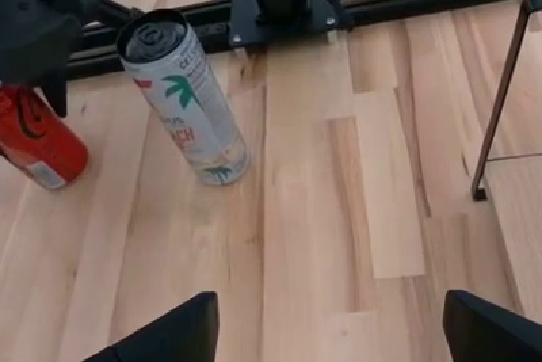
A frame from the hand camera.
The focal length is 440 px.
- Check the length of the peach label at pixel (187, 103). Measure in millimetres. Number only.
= 159
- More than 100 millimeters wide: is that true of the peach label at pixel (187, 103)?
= No.
